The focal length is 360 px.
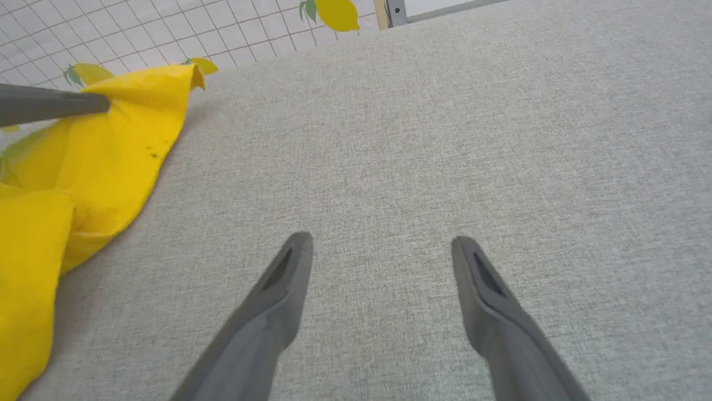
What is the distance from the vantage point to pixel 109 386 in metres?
0.154

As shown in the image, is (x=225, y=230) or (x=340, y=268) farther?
(x=225, y=230)

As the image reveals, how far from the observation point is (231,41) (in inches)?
32.39

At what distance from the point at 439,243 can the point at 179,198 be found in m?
0.161

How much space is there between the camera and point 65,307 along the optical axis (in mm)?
189

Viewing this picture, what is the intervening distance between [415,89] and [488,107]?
5.3 centimetres

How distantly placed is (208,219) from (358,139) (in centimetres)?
9.9

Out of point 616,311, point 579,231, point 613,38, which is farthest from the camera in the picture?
point 613,38

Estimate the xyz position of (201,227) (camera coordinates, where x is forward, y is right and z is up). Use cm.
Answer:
(20.3, -8.6, -1.5)

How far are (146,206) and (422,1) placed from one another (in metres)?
0.921

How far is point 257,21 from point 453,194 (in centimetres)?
77.2

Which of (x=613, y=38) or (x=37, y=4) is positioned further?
(x=37, y=4)

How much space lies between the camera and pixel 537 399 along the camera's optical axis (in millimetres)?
59

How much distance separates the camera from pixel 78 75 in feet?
2.833

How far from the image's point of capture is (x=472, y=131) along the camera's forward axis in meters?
0.204

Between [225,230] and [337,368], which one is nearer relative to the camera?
[337,368]

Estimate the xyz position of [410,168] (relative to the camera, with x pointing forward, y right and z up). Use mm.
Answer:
(195, 30, 17)

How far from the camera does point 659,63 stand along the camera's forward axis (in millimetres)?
215

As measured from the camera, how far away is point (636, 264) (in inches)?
5.28

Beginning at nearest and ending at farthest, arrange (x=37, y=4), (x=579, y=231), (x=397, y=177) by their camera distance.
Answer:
(x=579, y=231), (x=397, y=177), (x=37, y=4)

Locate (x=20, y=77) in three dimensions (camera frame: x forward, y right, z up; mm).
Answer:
(858, -799, 295)

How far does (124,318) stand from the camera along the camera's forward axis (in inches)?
6.90

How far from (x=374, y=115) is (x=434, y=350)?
0.154 metres
